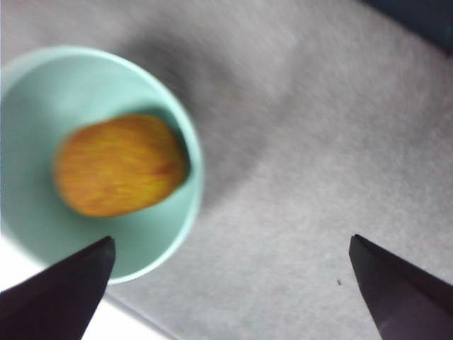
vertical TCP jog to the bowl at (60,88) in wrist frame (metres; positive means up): 0.050
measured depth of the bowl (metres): 0.176
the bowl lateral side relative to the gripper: left
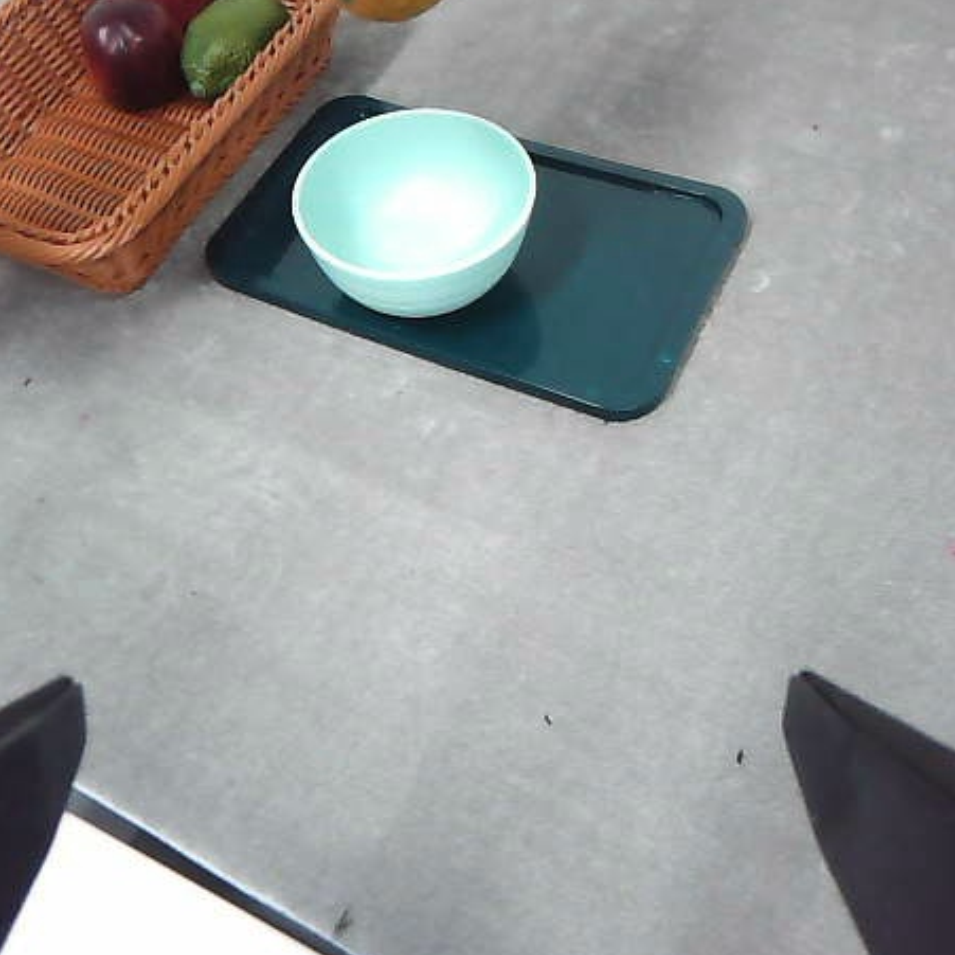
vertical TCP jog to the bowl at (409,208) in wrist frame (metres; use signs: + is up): 0.020
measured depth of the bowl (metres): 0.517
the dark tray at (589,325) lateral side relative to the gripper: right
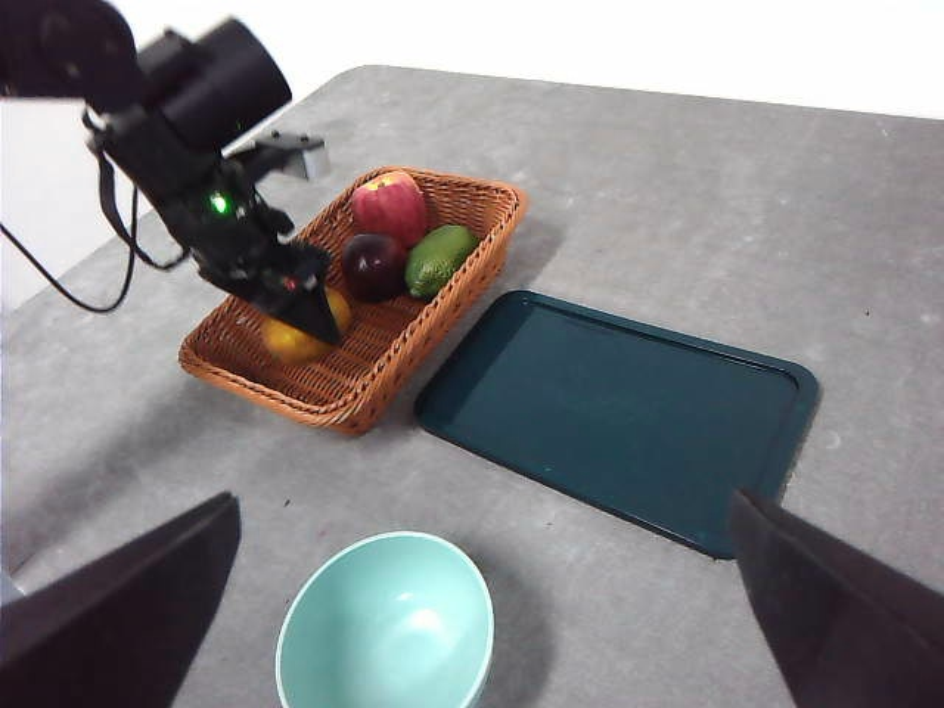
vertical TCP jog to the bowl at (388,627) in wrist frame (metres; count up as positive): -0.232
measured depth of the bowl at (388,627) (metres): 0.407
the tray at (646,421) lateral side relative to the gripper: right
